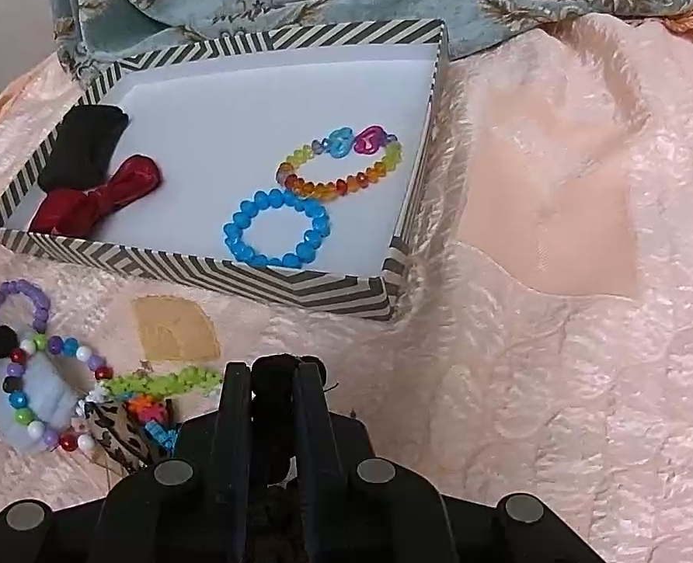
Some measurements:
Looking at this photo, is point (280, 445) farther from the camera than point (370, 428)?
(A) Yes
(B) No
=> (B) No
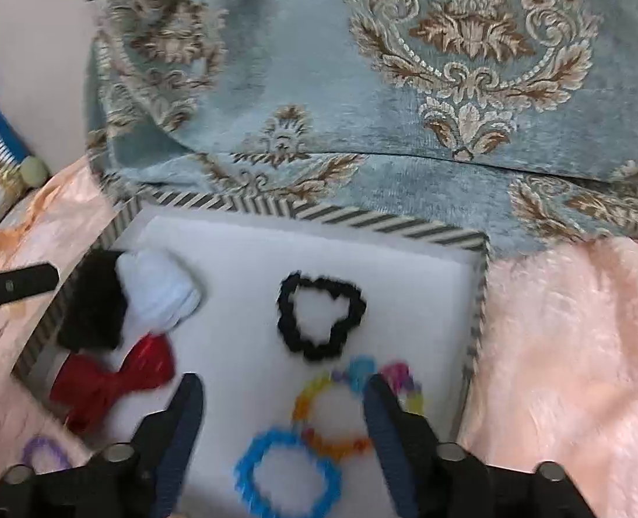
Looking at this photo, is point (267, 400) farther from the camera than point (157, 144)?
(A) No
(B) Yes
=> (A) No
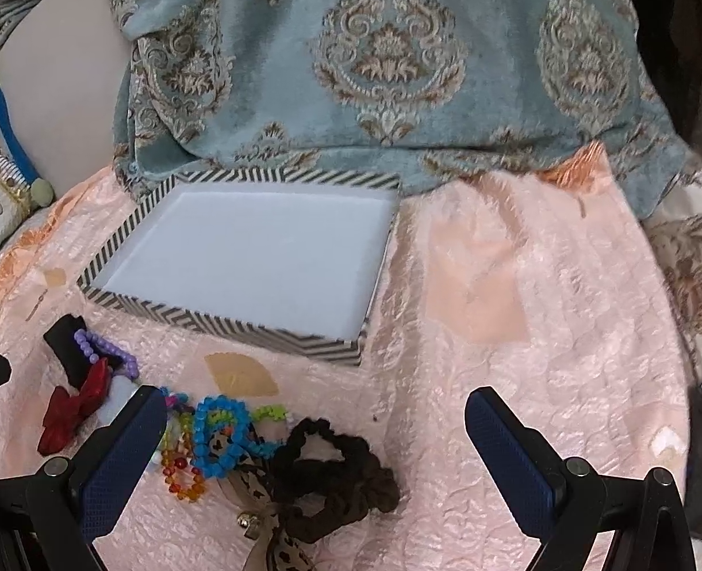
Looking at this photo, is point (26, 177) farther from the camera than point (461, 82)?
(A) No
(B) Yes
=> (B) Yes
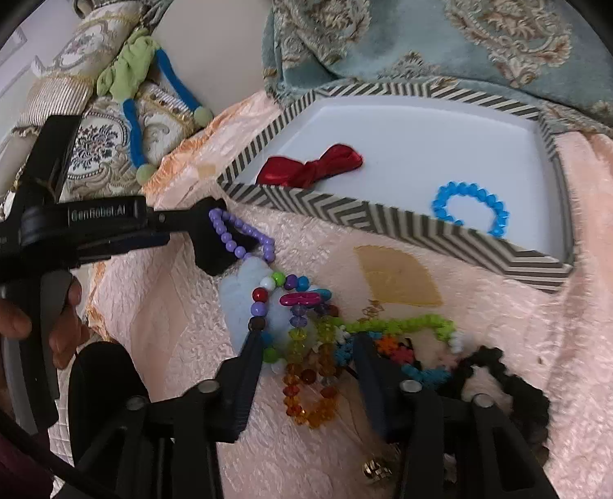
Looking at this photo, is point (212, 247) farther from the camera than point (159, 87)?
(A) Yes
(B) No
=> (B) No
